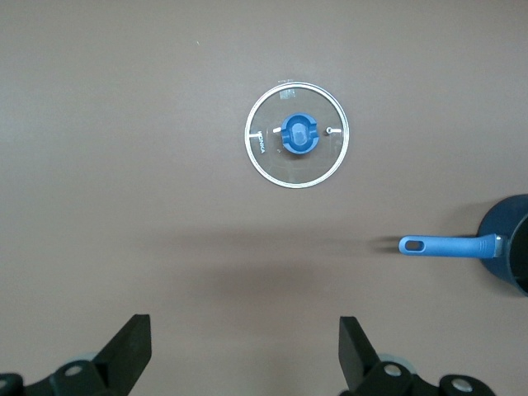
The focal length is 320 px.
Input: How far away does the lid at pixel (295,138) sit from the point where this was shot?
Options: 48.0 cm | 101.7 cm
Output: 48.0 cm
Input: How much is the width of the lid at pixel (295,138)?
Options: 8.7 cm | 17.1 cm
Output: 17.1 cm
